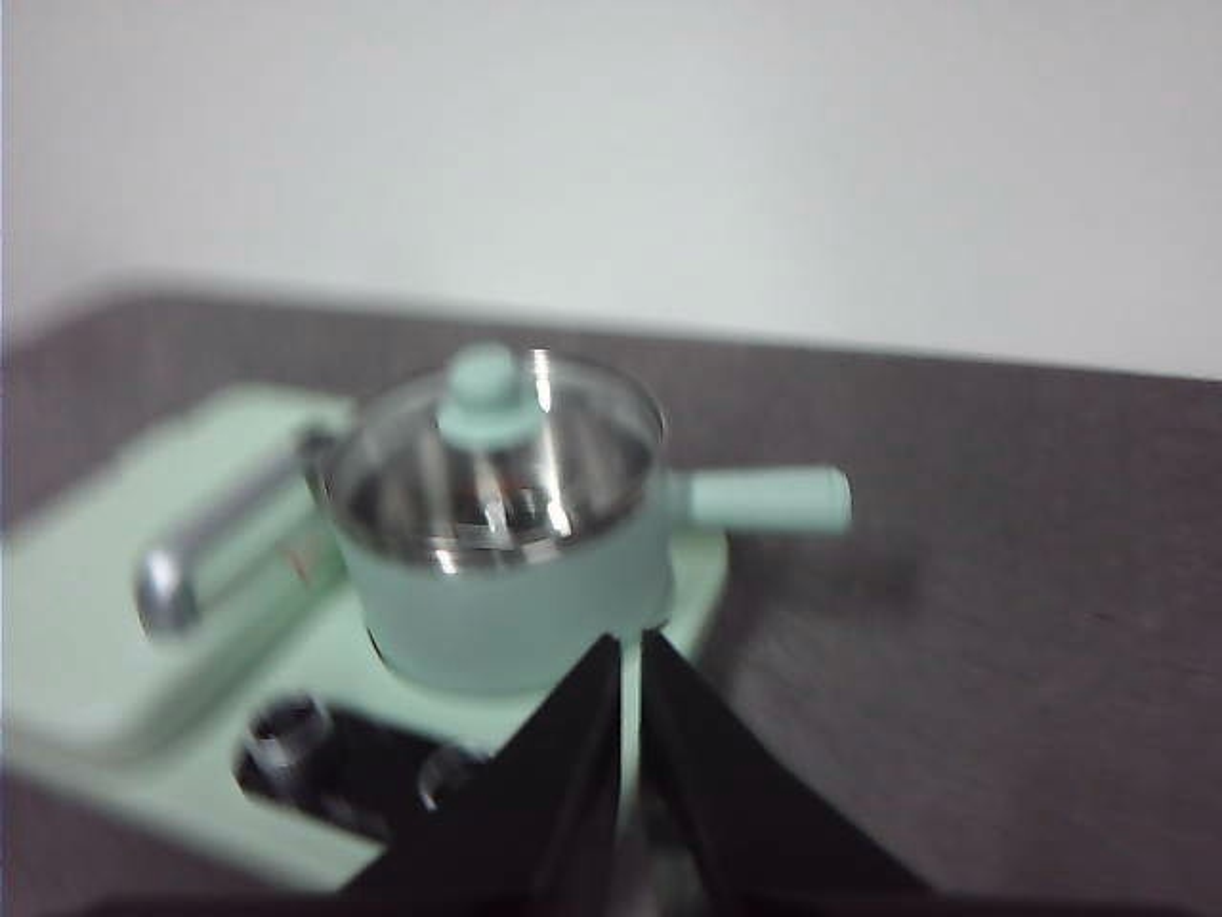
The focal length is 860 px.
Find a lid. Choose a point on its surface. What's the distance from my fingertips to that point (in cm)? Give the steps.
Where the fingertips would meet: pixel (633, 662), depth ≈ 12.3 cm
Lid: pixel (499, 459), depth ≈ 37.7 cm
Forward = object depth - fingertip depth = 37.7 - 12.3 = 25.4 cm
Right of the fingertips ≈ -5.7 cm
Down from the fingertips ≈ -2.8 cm
Total distance = sqrt(forward^2 + right^2 + down^2) = sqrt(25.4^2 + (-5.7)^2 + (-2.8)^2) = 26.2 cm
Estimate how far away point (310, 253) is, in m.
0.92
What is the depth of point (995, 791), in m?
0.39
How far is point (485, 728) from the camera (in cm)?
36.8
